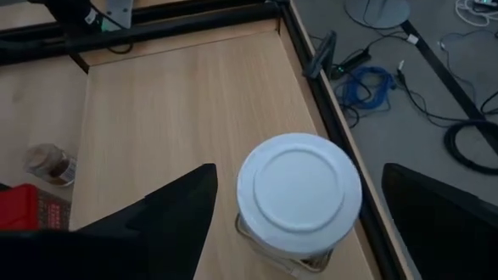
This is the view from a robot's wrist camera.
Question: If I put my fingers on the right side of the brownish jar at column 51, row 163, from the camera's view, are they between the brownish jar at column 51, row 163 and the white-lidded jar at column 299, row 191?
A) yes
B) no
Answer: A) yes

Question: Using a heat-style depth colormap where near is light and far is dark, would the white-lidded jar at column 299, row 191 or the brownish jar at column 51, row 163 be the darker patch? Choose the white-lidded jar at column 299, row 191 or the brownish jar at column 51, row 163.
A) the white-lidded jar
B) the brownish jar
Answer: B) the brownish jar

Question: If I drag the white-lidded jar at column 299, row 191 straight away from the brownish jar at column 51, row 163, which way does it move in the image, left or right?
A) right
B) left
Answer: A) right

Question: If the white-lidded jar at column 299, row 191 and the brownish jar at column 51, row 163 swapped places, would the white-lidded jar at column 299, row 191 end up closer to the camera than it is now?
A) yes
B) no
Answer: B) no

